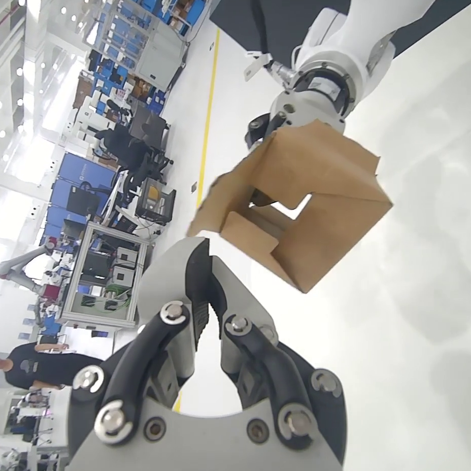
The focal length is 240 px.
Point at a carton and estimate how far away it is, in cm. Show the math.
Pixel: (320, 213)
Opposite edges: (244, 159), (344, 256)
Span in pixels = √((344 − 244)² + (256 − 159)²) = 139 px
Real span ≈ 9.3 cm
Depth = focal length × real span ÷ span in pixels = 240 × 9.3 ÷ 139 = 16.1 cm
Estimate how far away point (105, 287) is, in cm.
314.7
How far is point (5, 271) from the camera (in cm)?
273.3
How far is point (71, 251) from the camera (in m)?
3.290
